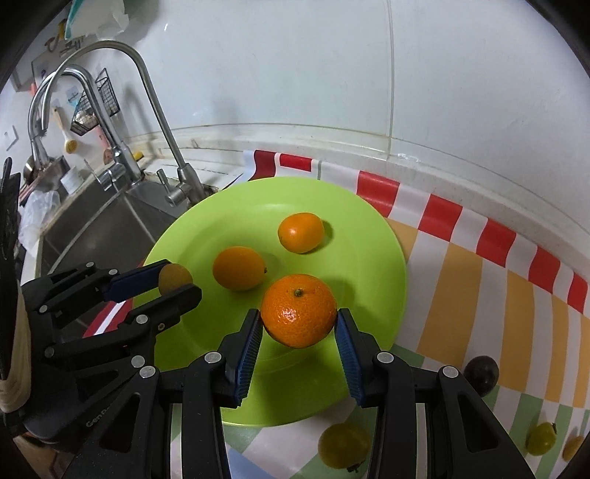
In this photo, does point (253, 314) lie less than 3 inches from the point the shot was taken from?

no

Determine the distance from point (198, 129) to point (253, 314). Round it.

Approximately 14 inches.

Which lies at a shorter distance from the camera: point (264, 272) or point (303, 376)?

Point (303, 376) is nearer.

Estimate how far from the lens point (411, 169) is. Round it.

Its depth is about 7 inches.

